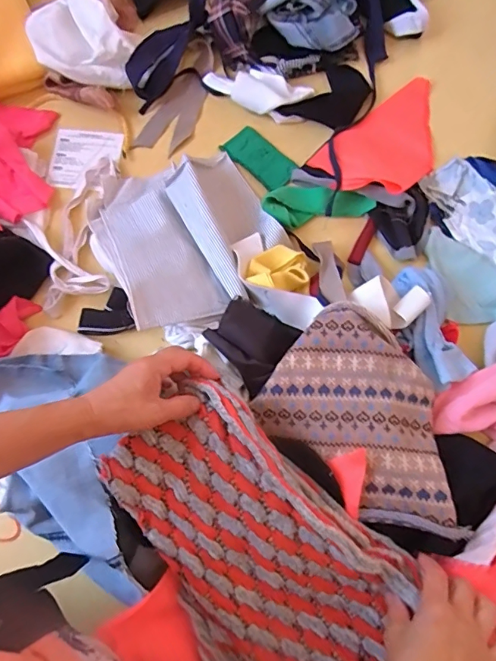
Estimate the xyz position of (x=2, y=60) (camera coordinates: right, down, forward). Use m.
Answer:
(-0.350, -0.385, 0.680)

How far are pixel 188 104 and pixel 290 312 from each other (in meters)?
0.346

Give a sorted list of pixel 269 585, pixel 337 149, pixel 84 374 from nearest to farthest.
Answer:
pixel 269 585, pixel 84 374, pixel 337 149

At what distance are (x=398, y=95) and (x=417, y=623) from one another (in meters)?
0.625

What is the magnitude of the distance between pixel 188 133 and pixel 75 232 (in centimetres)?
20.6

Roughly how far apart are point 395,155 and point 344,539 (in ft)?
1.536

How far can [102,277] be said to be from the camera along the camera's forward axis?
0.581 meters

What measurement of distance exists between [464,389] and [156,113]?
0.539 meters

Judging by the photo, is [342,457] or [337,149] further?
[337,149]

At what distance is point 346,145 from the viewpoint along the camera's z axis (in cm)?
61.2

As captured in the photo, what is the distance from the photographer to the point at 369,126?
0.637m

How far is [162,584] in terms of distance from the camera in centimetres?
46.3

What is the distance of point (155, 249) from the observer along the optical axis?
1.819 feet

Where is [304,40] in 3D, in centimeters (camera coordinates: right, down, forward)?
(7.8, -40.0, 65.6)

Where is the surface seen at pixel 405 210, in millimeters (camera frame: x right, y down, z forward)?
(195, -149, 589)

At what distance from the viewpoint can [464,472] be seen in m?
0.491

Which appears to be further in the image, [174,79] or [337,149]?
[174,79]

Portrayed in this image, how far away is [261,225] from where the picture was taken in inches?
23.53

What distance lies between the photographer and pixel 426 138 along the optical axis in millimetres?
637

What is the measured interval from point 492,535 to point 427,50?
639 millimetres

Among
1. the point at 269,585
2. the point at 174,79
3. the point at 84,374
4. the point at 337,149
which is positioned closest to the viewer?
the point at 269,585

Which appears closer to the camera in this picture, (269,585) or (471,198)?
(269,585)

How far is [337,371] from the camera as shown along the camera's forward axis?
1.595 ft
